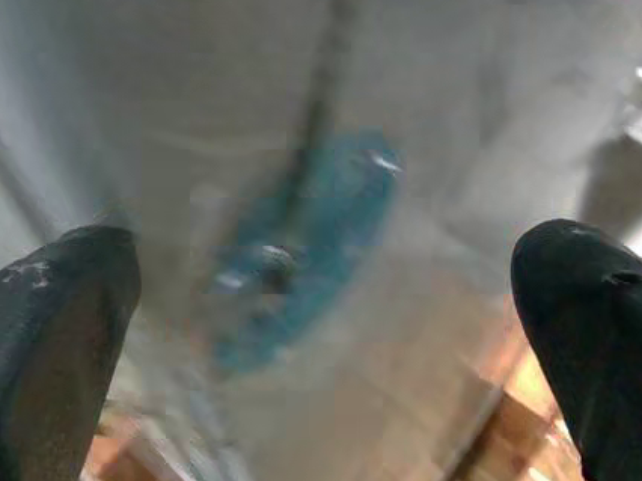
**Question:** Report the depth value at pixel <143, 287>.
(a) 216 mm
(b) 101 mm
**Answer:** b

**Question:** Need the farther of pixel <210, 187> and pixel <172, 359> from the camera.
(a) pixel <172, 359>
(b) pixel <210, 187>
**Answer:** a

**Question:** I want to know how far pixel <246, 370> is from the camera.
(a) 143 mm
(b) 227 mm
**Answer:** a

**Question:** Tell me the distance from the viewpoint to pixel <394, 202>.
(a) 86 mm
(b) 161 mm
**Answer:** b

**Question:** So is pixel <61, 300> further from the camera than 100 mm, would you say?
(a) Yes
(b) No
**Answer:** b

**Question:** Can you tell how far pixel <620, 377> is from the camera?
(a) 74 mm
(b) 38 mm
**Answer:** a

